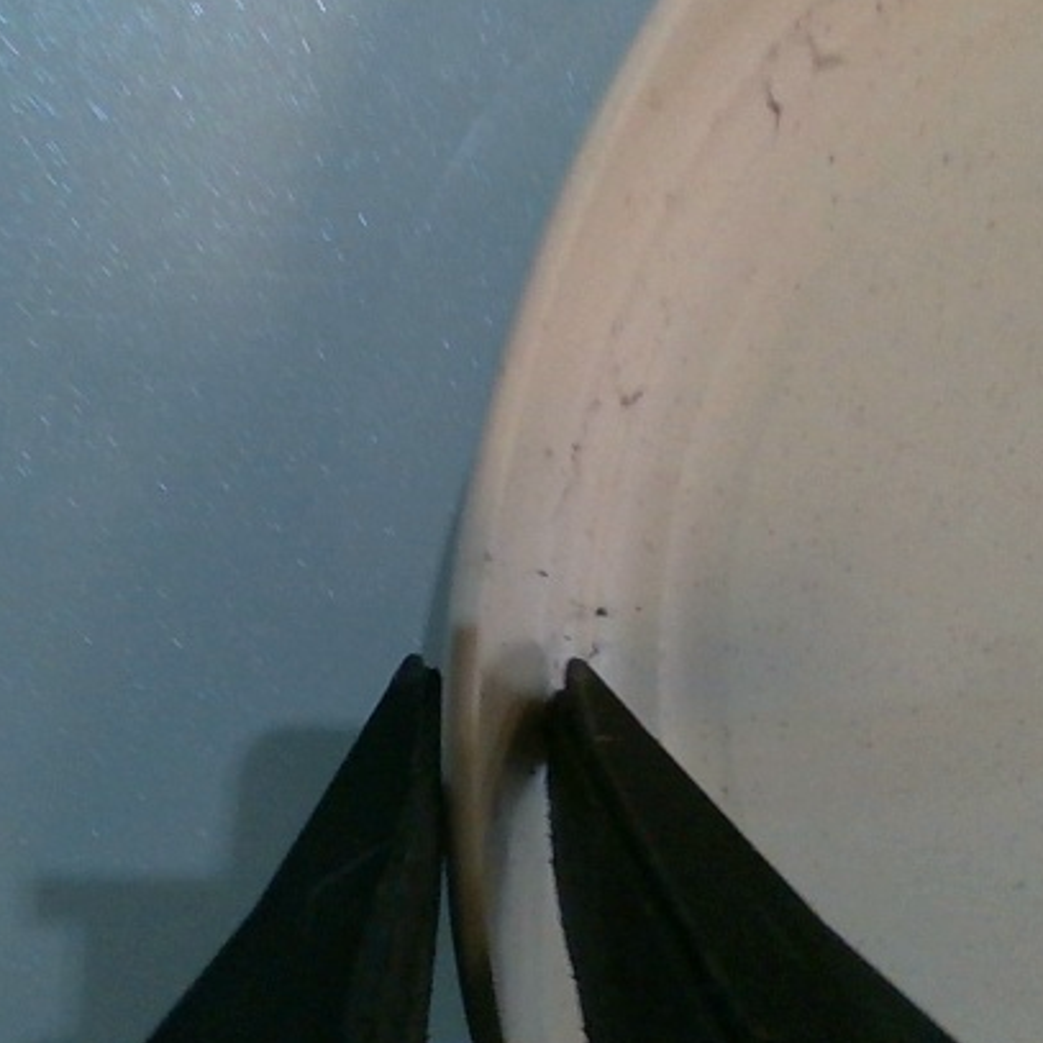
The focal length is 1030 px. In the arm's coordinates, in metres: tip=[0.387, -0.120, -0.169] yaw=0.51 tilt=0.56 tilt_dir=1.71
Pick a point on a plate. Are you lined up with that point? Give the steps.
Plate: pixel (862, 493)
Spot straight below the gripper: (488, 693)
Gap right in the image ≈ 0.041 m
Gap up in the image ≈ 0.020 m
Image right, in the arm's axes = (cos(yaw), sin(yaw)) = (cos(0.51), sin(0.51)) = (0.873, 0.488)
Image up, in the arm's axes = (-sin(yaw), cos(yaw)) = (-0.488, 0.873)
Move = gap right * image right + gap up * image up = 0.041 * (0.873, 0.488) + 0.020 * (-0.488, 0.873) = (0.026, 0.037) m
Target = tip + move = (0.387, -0.120) + (0.026, 0.037) = (0.413, -0.083) m
Distance to move = sqrt(0.026^2 + 0.037^2) = 0.045 m
Lined up (within 0.02 m)? 0.045 >= 0.02, so no
